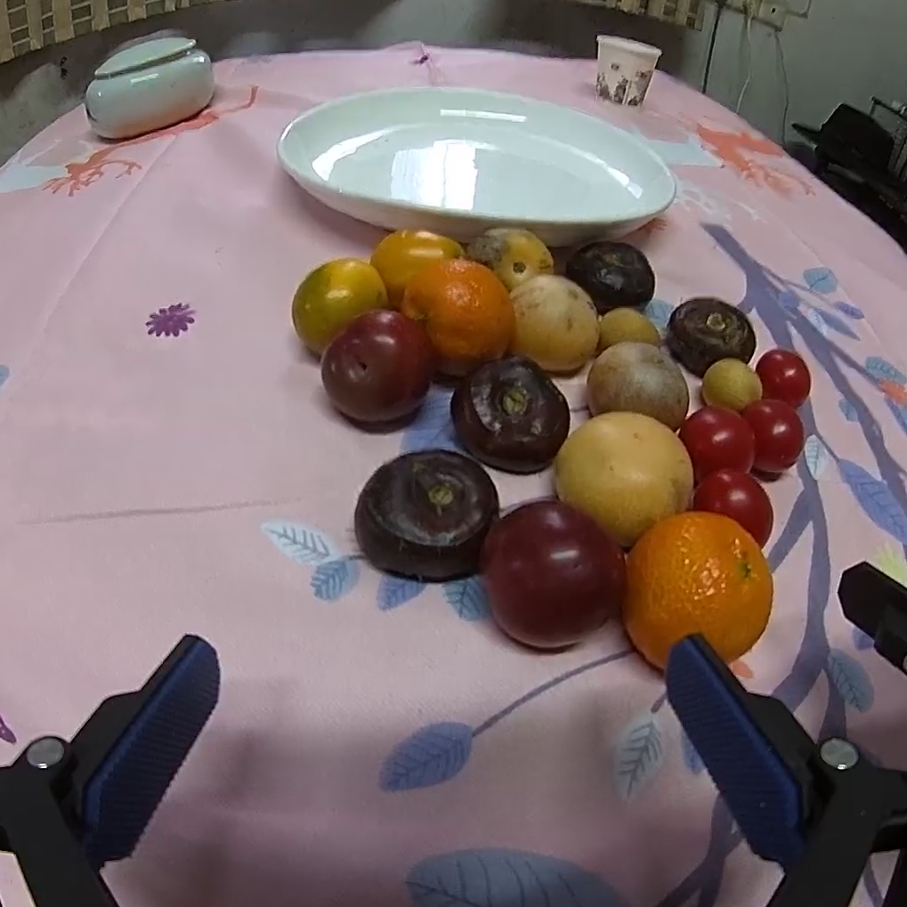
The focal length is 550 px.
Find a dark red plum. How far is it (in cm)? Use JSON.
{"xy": [553, 573], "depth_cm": 13.4}
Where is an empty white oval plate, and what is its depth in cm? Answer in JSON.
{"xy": [477, 162], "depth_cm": 33.7}
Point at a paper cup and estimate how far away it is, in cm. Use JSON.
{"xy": [626, 70], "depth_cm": 43.8}
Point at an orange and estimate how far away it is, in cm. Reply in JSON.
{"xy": [700, 589], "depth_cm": 12.7}
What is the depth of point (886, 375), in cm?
25.2
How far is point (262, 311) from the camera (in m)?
0.234
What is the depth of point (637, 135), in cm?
42.6
